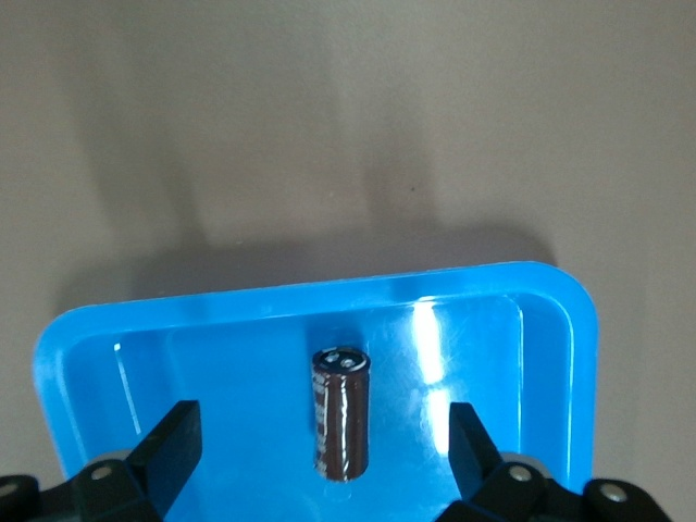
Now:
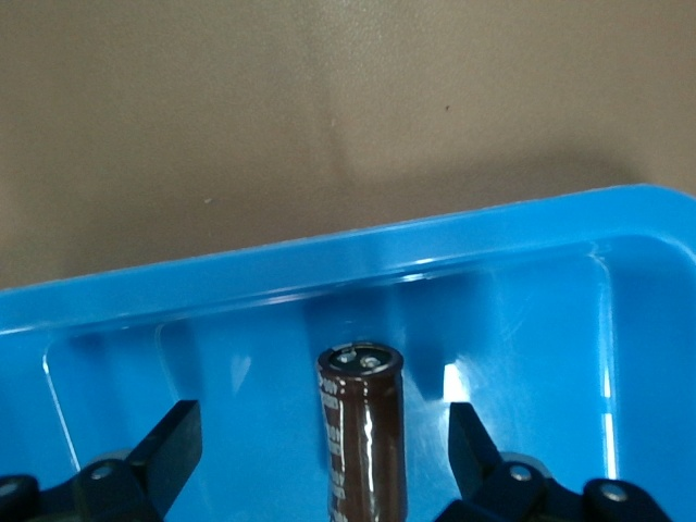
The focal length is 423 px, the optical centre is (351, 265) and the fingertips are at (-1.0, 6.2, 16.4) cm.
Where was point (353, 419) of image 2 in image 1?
[334, 401]
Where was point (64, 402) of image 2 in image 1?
[131, 376]
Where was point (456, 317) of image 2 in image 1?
[411, 332]
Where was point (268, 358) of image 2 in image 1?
[276, 354]
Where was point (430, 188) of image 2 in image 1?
[399, 242]
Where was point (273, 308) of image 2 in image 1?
[282, 321]
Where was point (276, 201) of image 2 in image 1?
[288, 245]
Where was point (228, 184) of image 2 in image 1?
[254, 232]
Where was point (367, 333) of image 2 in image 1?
[347, 339]
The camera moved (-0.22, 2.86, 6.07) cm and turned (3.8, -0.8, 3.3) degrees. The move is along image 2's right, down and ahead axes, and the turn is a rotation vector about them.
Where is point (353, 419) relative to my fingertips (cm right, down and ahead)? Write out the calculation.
Same point in image 1: (334, 401)
Lens distortion: small
Corrected for the turn = (334, 401) rotated by (-3.8, 0.8, -3.3) degrees = (348, 433)
Disparity in y = 433 − 419 = 14 px
Pixels from centre = 433 − 265 = 168 px
Depth = (focal length × move down − pixels from centre × move ahead) ÷ disparity = (423 × 2.86 − 168 × 6.07) ÷ 14 = (1209.78 − 1019.76) ÷ 14 = 190.02 ÷ 14 = 13.6 cm
Right of the camera = (x − centre x) × depth ÷ focal length = (353 − 351) × 13.6 ÷ 423 = 0.1 cm
Down from the camera = (y − centre y) × depth ÷ focal length = (419 − 265) × 13.6 ÷ 423 = 5.0 cm
Offset = (right, down, depth) − fingertips = (0.1, 5.0, 13.6) − (-1.0, 6.2, 16.4) = (1.1, -1.2, -2.8) cm
Between the fingers? maybe
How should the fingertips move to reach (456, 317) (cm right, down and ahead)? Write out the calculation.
Same point in image 1: (411, 332)
Lens distortion: small
Corrected for the turn = (411, 332) rotated by (-3.8, 0.8, -3.3) degrees = (422, 357)
Disparity in y = 357 − 317 = 40 px
Pixels from centre = 357 − 265 = 92 px
Depth = (focal length × move down − pixels from centre × move ahead) ÷ disparity = (423 × 2.86 − 92 × 6.07) ÷ 40 = (1209.78 − 558.44) ÷ 40 = 651.34 ÷ 40 = 16.3 cm
Right of the camera = (x − centre x) × depth ÷ focal length = (456 − 351) × 16.3 ÷ 423 = 4.0 cm
Down from the camera = (y − centre y) × depth ÷ focal length = (317 − 265) × 16.3 ÷ 423 = 2.0 cm
Offset = (right, down, depth) − fingertips = (4.0, 2.0, 16.3) − (-1.0, 6.2, 16.4) = (5.0, -4.2, -0.1) cm
Between the fingers? no
